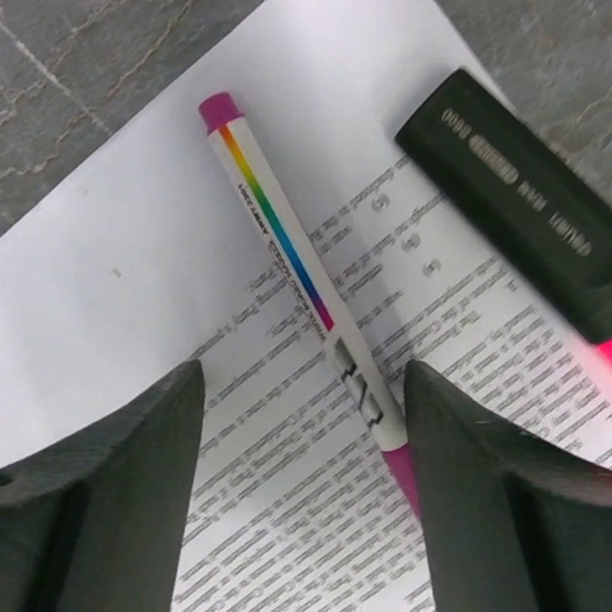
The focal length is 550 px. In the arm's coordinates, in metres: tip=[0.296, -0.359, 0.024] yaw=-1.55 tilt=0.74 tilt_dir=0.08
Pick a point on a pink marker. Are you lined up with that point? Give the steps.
Pink marker: pixel (232, 140)
Where the gripper would land if it went straight down: (304, 374)
Error right in the picture ≈ -0.017 m
Error up in the picture ≈ 0.061 m
Picture right, in the arm's axes = (cos(yaw), sin(yaw)) = (cos(-1.55), sin(-1.55)) = (0.021, -1.000)
Picture up, in the arm's axes = (-sin(yaw), cos(yaw)) = (1.000, 0.021)
Move = error right * picture right + error up * picture up = -0.017 * (0.021, -1.000) + 0.061 * (1.000, 0.021) = (0.061, 0.018) m
Target = tip + move = (0.296, -0.359) + (0.061, 0.018) = (0.357, -0.341) m
Distance to move = sqrt(0.061^2 + 0.018^2) = 0.064 m
Lined up (within 0.02 m)? 0.064 >= 0.02, so no
